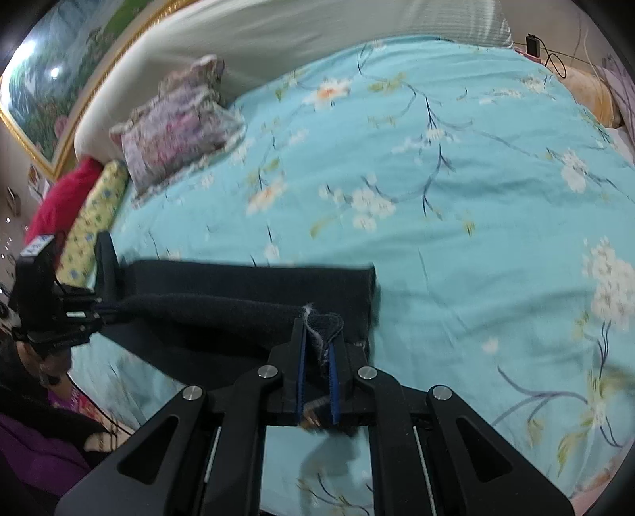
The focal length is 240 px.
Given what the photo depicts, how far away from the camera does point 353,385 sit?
0.239ft

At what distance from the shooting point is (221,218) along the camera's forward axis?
1.139 feet

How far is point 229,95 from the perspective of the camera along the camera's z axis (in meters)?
0.474

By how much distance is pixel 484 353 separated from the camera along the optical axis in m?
0.123

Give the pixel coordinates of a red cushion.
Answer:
[59,199]

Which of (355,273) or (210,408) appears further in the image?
(355,273)

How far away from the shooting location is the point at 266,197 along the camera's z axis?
0.315 meters

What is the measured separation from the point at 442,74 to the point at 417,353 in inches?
16.46

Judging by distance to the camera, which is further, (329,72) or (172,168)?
(172,168)

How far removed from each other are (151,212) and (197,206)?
19.7cm

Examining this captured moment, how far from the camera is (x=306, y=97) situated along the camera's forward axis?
0.400 meters

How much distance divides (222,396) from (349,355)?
4.9cm

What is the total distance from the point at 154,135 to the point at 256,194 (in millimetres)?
410

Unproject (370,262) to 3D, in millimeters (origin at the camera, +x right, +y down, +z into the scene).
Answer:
(44, -1, 198)

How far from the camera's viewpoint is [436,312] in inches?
6.03

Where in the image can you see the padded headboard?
(278, 40)

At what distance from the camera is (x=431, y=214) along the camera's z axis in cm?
19.3

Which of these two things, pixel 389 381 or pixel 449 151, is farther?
pixel 449 151

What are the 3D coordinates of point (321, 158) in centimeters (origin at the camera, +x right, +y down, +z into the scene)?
(0.6, -13.7, 30.0)

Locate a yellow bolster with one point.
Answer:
[95, 214]
